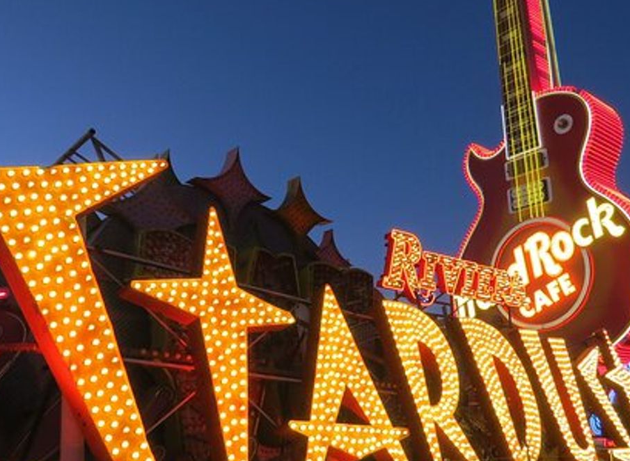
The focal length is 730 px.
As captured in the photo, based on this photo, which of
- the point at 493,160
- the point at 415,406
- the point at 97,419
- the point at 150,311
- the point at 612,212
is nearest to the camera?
the point at 97,419

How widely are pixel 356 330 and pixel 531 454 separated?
574 centimetres

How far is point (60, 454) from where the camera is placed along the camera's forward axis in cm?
837

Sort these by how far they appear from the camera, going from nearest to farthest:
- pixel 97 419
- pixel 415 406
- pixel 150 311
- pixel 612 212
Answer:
pixel 97 419
pixel 150 311
pixel 415 406
pixel 612 212

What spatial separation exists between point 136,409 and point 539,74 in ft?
85.1

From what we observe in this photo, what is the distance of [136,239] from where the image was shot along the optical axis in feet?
46.1

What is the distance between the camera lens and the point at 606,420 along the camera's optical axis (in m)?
16.6

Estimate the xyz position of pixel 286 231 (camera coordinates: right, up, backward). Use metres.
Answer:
(-0.76, -0.04, -19.28)

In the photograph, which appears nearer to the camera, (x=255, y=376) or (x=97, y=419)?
(x=97, y=419)

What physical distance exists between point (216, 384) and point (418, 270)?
282 inches

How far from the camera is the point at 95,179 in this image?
876 cm

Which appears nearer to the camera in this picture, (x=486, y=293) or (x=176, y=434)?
(x=176, y=434)

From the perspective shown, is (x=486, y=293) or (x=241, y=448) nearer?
(x=241, y=448)

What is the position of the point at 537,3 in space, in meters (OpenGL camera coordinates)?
(9.79, 10.03, -32.56)

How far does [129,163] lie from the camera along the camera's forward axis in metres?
9.05

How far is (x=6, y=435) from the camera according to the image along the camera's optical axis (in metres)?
12.3

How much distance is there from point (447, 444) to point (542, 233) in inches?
625

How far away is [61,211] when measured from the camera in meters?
8.34

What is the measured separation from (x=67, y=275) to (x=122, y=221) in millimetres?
6994

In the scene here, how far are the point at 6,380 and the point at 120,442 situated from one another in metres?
5.72

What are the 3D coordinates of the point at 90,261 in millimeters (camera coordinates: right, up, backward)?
(-2636, -360, -8517)

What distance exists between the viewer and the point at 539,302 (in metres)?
26.4

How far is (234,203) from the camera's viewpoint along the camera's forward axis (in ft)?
58.7
